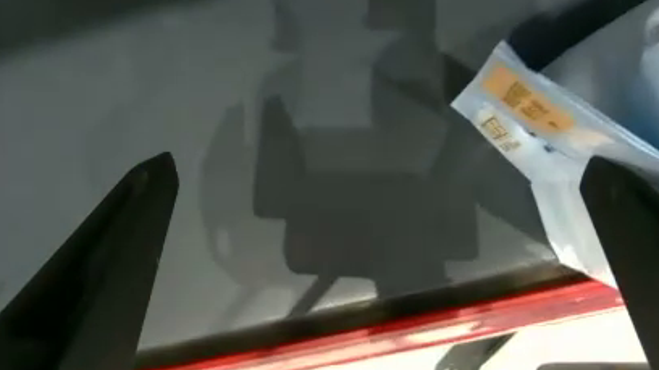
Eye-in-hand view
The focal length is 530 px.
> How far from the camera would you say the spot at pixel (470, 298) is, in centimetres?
20.0 cm
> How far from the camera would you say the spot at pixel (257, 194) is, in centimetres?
21.7 cm
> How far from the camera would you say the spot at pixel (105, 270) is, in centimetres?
9.8 cm
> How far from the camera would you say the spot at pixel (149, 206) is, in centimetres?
12.0 cm
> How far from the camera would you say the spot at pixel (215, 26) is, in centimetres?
22.5 cm
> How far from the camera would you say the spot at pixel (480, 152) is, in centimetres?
20.3 cm
